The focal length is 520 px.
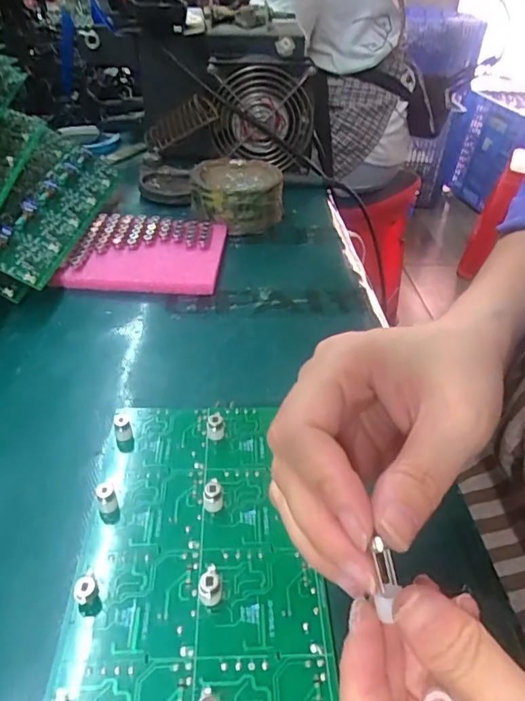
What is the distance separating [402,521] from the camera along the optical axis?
160mm

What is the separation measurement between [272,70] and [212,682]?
554 millimetres

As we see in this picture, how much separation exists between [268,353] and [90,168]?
0.288m

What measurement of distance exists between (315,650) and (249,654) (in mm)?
26

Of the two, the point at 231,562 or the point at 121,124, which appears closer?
the point at 231,562

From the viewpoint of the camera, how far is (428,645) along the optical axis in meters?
0.152

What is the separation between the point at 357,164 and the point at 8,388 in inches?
36.55

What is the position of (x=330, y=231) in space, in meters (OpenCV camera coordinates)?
(0.068, -0.118, 0.520)

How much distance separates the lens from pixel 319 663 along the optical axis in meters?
0.204

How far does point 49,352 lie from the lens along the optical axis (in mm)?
360

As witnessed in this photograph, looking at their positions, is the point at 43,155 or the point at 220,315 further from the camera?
the point at 43,155

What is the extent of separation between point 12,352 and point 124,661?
226 mm

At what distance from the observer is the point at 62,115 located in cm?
70.7

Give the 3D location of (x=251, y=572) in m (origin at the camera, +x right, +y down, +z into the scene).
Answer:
(-0.005, 0.099, 0.232)

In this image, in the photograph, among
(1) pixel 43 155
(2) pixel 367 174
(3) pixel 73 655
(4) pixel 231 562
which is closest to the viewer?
(3) pixel 73 655

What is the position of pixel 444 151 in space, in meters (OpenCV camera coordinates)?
(0.707, -0.772, 2.027)

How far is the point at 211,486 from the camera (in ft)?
0.832

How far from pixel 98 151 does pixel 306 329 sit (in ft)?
1.303

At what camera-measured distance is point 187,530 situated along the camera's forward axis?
0.248 metres

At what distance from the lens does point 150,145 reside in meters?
0.587

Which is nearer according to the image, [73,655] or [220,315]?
[73,655]

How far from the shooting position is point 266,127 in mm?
573

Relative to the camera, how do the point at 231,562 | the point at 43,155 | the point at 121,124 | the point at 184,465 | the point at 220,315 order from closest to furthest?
the point at 231,562, the point at 184,465, the point at 220,315, the point at 43,155, the point at 121,124
